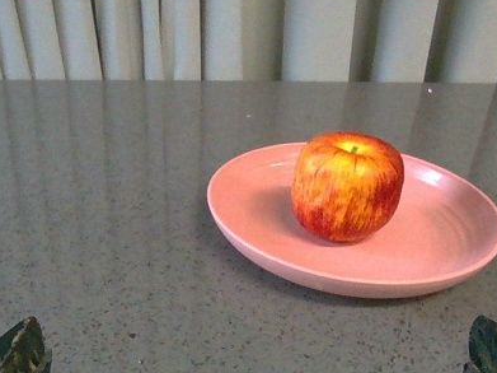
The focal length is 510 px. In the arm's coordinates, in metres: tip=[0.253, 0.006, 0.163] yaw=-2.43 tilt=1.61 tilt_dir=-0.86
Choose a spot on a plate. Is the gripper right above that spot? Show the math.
Plate: at (451, 231)
Spot straight below the gripper: below the image
Error right in the image ≈ 0.166 m
Error up in the image ≈ 0.223 m
Image right, in the arm's axes = (cos(yaw), sin(yaw)) = (cos(-2.43), sin(-2.43)) = (-0.757, -0.653)
Image up, in the arm's axes = (-sin(yaw), cos(yaw)) = (0.653, -0.757)
Move = error right × image right + error up × image up = 0.166 × (-0.757, -0.653) + 0.223 × (0.653, -0.757) = (0.020, -0.277) m
New position = tip + move = (0.253, 0.006) + (0.020, -0.277) = (0.273, -0.271) m
Length of the move = √(0.020² + (-0.277)²) = 0.278 m
Lined up (within 0.02 m)? 0.278 ≥ 0.02, so no
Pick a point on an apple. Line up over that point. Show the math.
Apple: at (347, 186)
Spot straight below the gripper: below the image
Error right in the image ≈ 0.079 m
Error up in the image ≈ 0.196 m
Image right, in the arm's axes = (cos(yaw), sin(yaw)) = (cos(-2.43), sin(-2.43)) = (-0.757, -0.653)
Image up, in the arm's axes = (-sin(yaw), cos(yaw)) = (0.653, -0.757)
Move = error right × image right + error up × image up = 0.079 × (-0.757, -0.653) + 0.196 × (0.653, -0.757) = (0.068, -0.200) m
New position = tip + move = (0.253, 0.006) + (0.068, -0.200) = (0.321, -0.194) m
Length of the move = √(0.068² + (-0.200)²) = 0.211 m
Already lined up (within 0.02 m)? 0.211 ≥ 0.02, so no
